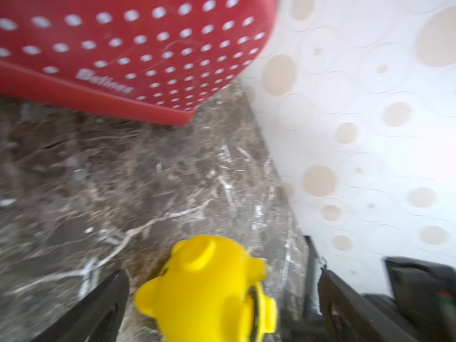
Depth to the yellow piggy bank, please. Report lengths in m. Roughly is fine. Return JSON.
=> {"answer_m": 0.14}
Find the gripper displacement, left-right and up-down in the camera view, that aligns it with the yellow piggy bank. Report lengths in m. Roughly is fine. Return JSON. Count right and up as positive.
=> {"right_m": -0.01, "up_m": -0.06}
